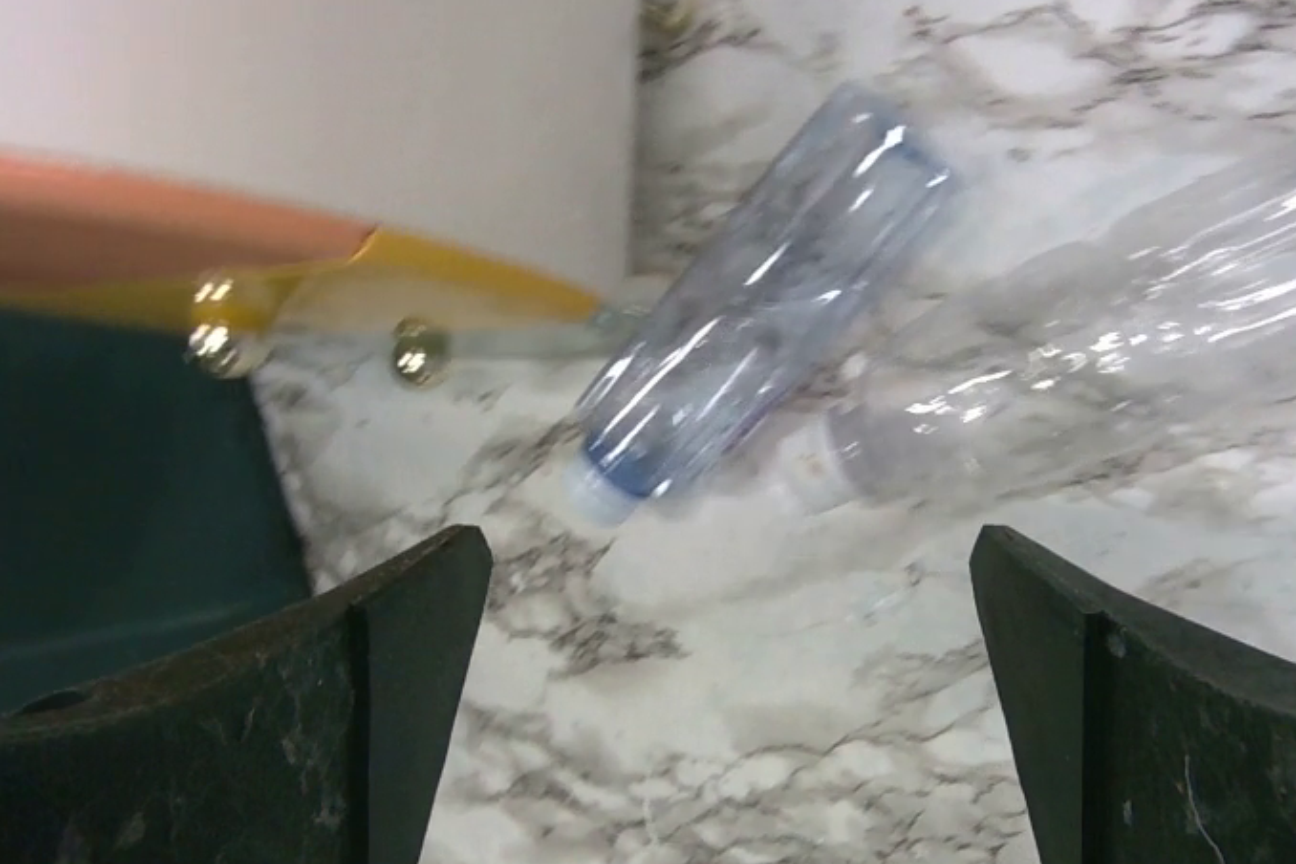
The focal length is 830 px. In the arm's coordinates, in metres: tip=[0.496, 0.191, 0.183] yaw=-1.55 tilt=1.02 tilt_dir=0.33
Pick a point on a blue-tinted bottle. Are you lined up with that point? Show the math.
Blue-tinted bottle: pixel (769, 301)
Where the gripper would land if lowered vertically: (945, 515)
Offset right in the image ≈ -0.066 m
Offset up in the image ≈ 0.084 m
Image right, in the arm's axes = (cos(yaw), sin(yaw)) = (cos(-1.55), sin(-1.55)) = (0.021, -1.000)
Image up, in the arm's axes = (-sin(yaw), cos(yaw)) = (1.000, 0.021)
Move = offset right × image right + offset up × image up = -0.066 × (0.021, -1.000) + 0.084 × (1.000, 0.021) = (0.083, 0.068) m
New position = tip + move = (0.496, 0.191) + (0.083, 0.068) = (0.579, 0.259) m
Distance to move = √(0.083² + 0.068²) = 0.107 m
Lined up (within 0.02 m)? 0.107 ≥ 0.02, so no
